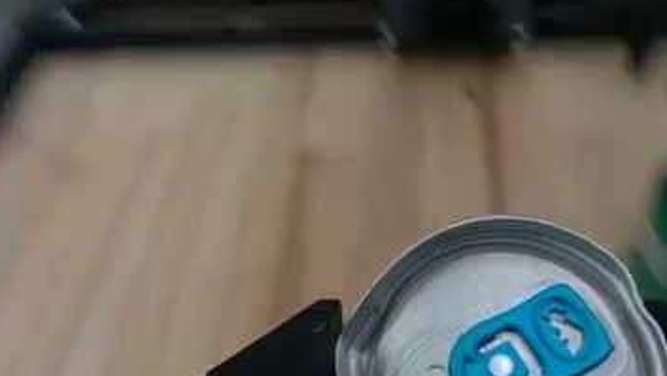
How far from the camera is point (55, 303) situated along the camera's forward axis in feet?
1.361

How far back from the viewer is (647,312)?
3.38 inches

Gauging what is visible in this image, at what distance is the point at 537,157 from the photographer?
42.3 centimetres

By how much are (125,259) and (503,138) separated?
0.273 m

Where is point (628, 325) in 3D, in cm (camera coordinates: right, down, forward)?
(4.5, 2.1, 8.7)

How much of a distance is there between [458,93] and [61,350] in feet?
1.058

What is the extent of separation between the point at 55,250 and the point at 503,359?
41.4 centimetres

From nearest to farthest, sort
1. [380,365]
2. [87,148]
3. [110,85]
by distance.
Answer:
[380,365]
[87,148]
[110,85]

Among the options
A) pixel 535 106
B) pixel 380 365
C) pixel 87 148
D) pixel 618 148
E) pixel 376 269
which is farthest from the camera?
pixel 87 148

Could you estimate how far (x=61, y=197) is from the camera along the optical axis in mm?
475

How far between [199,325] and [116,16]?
33.0 cm

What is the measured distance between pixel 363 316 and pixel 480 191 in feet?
1.087

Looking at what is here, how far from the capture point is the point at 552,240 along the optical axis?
9.6 cm

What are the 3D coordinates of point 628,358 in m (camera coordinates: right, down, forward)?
(0.043, 0.025, 0.082)

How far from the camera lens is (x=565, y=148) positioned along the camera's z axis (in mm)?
423

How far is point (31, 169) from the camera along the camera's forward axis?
0.500 metres

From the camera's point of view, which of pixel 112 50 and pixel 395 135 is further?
pixel 112 50

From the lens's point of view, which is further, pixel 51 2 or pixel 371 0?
pixel 51 2

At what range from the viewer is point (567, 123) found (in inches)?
17.23

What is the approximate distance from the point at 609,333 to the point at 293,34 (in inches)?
19.12

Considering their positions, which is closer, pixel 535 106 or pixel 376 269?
pixel 376 269

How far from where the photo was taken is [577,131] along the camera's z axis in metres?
0.432

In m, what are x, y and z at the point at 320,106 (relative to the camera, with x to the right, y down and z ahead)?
(-0.008, -0.063, 0.492)
